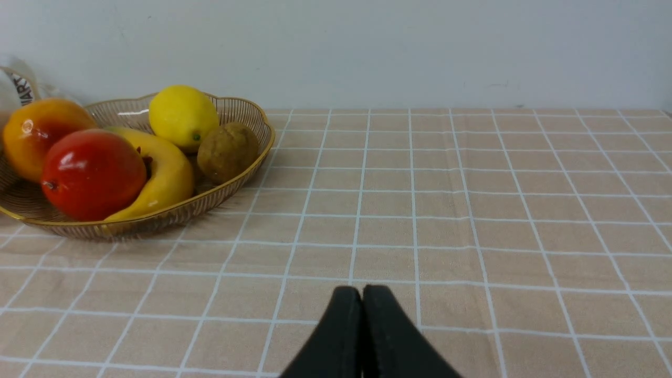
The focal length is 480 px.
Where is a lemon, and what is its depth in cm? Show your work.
Pixel: (182, 111)
Endpoints: (163, 137), (202, 93)
Span in the image = √((202 - 163)² + (137 - 93)²) = 59 px
Physical span ≈ 5.8 cm
Distance = focal length × physical span / span in the image = 480 × 5.8 / 59 = 47.2 cm
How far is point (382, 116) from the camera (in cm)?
56.6
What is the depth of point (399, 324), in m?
0.093
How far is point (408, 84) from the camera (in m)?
0.565
